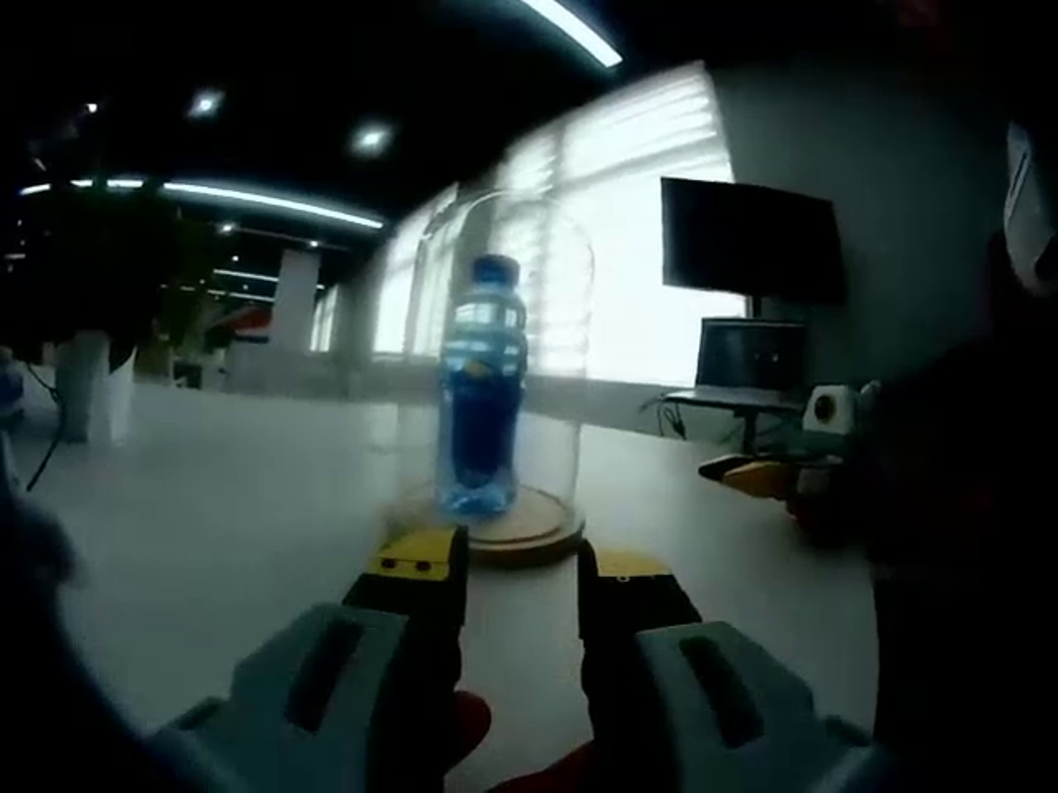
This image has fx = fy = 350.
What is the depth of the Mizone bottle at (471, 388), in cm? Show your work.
True size ~ 6.4 cm
Edge pixels: (440, 387), (523, 390)
Size in the image = sqrt((523 - 440)**2 + (390 - 387)**2) = 83 px
Depth = focal length * true size / size in the image = 350 * 6.4 / 83 = 27.0 cm
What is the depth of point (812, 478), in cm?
19.9
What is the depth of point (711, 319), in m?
1.02
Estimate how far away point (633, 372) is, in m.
1.57
